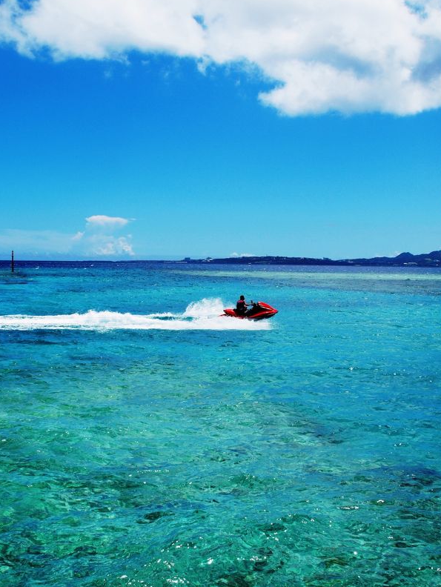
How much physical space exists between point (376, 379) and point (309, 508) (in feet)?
35.0

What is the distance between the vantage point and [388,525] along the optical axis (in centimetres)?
768

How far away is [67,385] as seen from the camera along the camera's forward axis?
52.4ft

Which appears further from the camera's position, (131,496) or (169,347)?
(169,347)

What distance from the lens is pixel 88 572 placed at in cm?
638

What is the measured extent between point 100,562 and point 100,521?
1061 millimetres

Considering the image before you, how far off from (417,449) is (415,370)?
9.35m

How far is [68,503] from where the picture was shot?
813 cm

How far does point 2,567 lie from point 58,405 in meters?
7.50

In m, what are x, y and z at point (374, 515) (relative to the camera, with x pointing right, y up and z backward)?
(2.73, -3.95, -7.99)

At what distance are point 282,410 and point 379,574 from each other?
717cm

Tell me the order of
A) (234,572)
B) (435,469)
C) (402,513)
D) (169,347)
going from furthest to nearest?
1. (169,347)
2. (435,469)
3. (402,513)
4. (234,572)

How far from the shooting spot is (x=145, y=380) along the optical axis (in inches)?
659

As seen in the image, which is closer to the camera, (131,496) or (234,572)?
(234,572)

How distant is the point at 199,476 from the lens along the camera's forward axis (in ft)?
30.4

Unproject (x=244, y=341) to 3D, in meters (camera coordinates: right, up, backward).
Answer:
(1.37, -2.79, -26.08)

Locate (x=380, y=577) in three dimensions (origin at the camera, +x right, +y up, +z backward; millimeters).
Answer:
(2290, -4074, -6436)

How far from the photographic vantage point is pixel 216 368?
62.5ft

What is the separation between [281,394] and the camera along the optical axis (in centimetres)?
1536

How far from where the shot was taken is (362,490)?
8876mm

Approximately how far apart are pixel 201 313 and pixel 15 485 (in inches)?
1214

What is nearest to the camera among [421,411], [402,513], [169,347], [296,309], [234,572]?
[234,572]

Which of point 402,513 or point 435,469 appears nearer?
point 402,513
